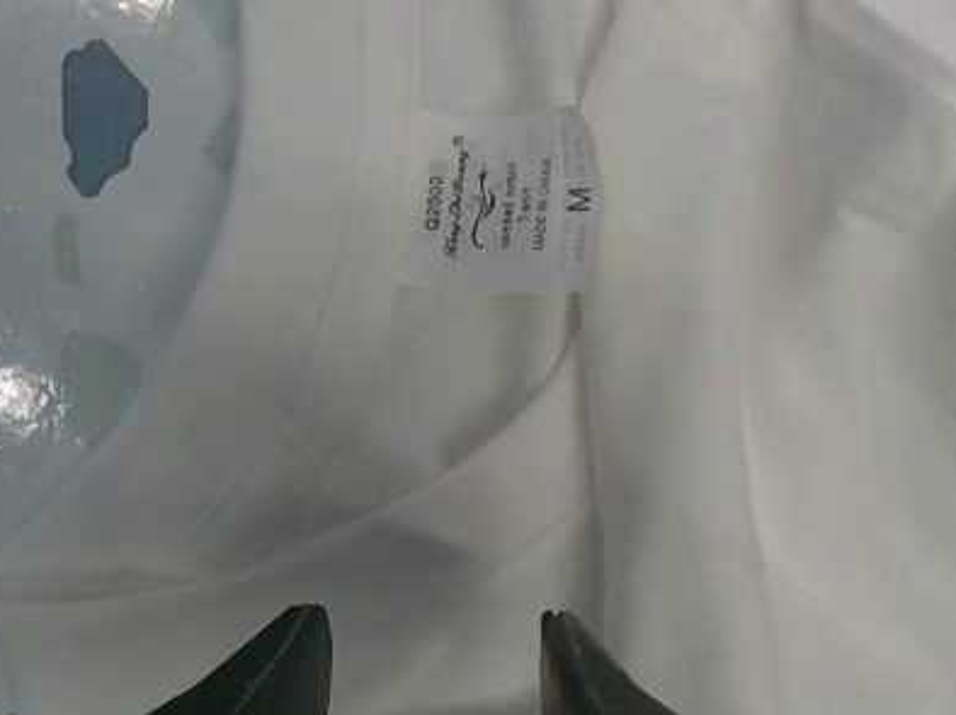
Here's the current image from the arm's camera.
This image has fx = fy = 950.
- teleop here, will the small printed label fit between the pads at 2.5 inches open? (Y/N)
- Y
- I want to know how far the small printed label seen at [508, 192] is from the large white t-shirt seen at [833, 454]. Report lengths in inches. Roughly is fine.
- approximately 3 inches
